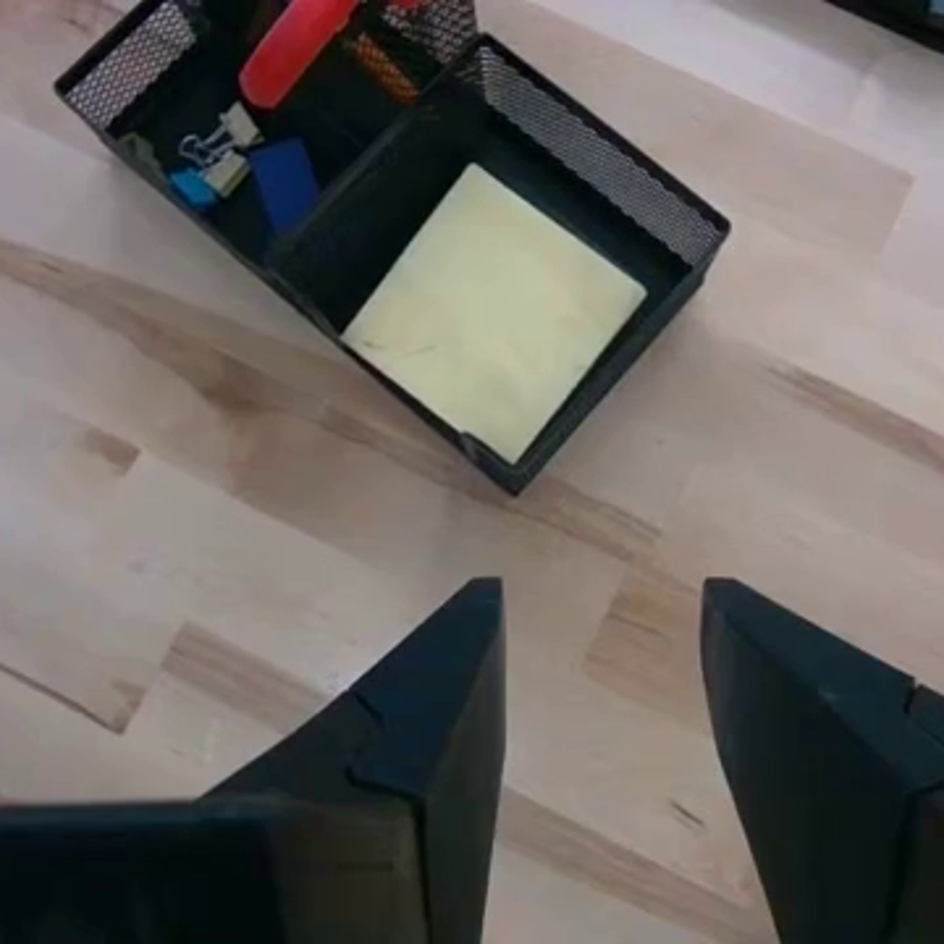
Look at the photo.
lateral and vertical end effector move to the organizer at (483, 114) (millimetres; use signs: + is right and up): (-32, 67)
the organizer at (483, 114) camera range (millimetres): 305
